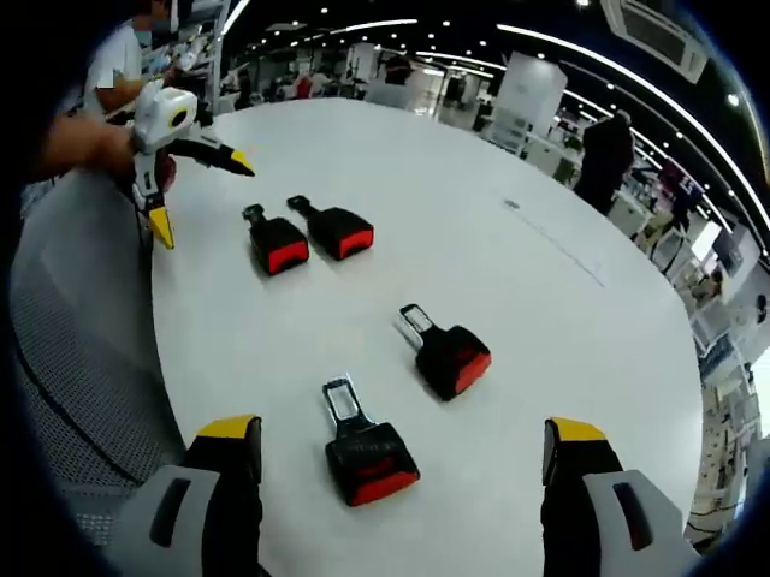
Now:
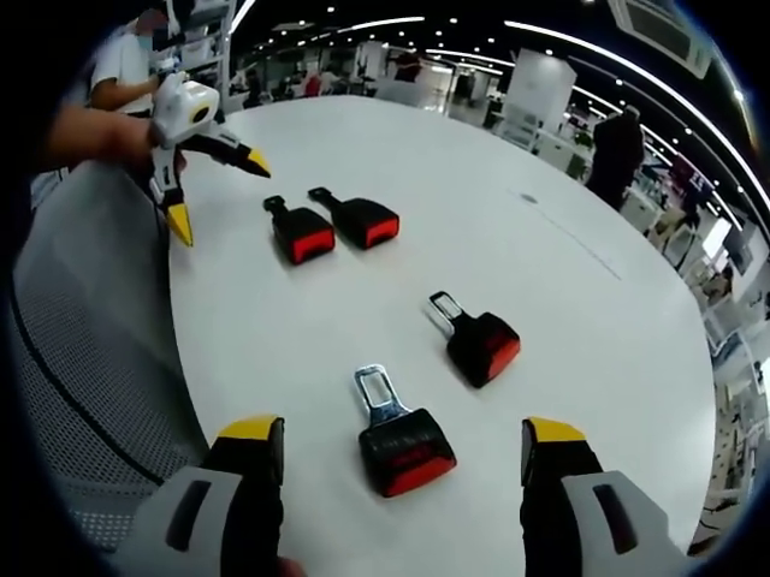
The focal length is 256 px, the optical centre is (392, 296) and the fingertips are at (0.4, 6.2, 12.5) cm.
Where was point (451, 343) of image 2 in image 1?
[420, 356]
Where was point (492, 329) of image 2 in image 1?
[462, 343]
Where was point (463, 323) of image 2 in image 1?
[433, 336]
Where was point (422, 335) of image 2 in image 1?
[392, 348]
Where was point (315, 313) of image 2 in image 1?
[288, 324]
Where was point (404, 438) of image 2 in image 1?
[369, 450]
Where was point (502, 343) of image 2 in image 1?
[471, 356]
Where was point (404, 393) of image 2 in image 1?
[370, 407]
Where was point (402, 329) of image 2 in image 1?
[371, 342]
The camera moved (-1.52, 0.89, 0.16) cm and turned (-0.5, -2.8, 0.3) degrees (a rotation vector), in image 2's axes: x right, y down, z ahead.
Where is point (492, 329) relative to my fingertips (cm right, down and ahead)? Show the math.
Match in image 1: (462, 343)
Lens distortion: too large to triangulate
Depth ≈ 18.8 cm
Right of the camera ≈ 7.8 cm
Down from the camera ≈ 2.6 cm
Offset = (right, down, depth) - fingertips = (7.8, 2.6, 18.8) - (0.4, 6.2, 12.5) = (7.4, -3.6, 6.3) cm
Between the fingers? no
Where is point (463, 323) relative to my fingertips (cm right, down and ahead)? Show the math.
Match in image 1: (433, 336)
Lens distortion: too large to triangulate
Depth ≈ 20.3 cm
Right of the camera ≈ 5.8 cm
Down from the camera ≈ 2.2 cm
Offset = (right, down, depth) - fingertips = (5.8, 2.2, 20.3) - (0.4, 6.2, 12.5) = (5.4, -4.0, 7.8) cm
Between the fingers? no
